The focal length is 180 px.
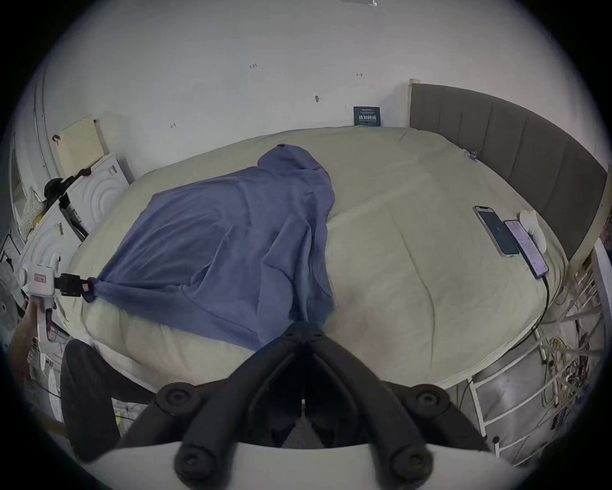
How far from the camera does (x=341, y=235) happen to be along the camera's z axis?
282 millimetres

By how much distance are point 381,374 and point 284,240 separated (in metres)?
0.21

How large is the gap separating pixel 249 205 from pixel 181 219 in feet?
0.60

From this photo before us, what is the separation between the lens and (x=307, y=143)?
64.5 cm

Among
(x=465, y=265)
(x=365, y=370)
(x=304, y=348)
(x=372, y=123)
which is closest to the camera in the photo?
(x=365, y=370)

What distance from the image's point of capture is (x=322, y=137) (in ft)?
2.23

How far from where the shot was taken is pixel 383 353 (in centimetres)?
16.2

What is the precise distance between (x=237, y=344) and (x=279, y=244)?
14.5 centimetres

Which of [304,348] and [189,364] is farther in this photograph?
[189,364]

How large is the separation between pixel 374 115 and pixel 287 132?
569mm

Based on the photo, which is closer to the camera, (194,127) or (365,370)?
(365,370)

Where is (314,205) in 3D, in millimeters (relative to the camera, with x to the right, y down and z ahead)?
(15, -72, 320)

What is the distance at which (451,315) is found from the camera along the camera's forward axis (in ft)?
0.56

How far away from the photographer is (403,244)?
0.26 m

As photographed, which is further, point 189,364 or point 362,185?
point 362,185

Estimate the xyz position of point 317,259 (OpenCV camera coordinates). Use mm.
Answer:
(16, 19, 252)

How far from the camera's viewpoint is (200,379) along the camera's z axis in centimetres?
15.9

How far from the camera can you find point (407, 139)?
0.60 metres

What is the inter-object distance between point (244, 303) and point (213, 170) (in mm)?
572

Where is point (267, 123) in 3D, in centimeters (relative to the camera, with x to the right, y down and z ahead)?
(-23.7, -74.1, 93.2)

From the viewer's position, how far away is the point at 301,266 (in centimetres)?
23.7

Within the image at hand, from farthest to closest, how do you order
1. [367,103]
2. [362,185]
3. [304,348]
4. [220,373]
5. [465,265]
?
[367,103] → [362,185] → [465,265] → [220,373] → [304,348]

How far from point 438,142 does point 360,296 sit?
2.416 ft
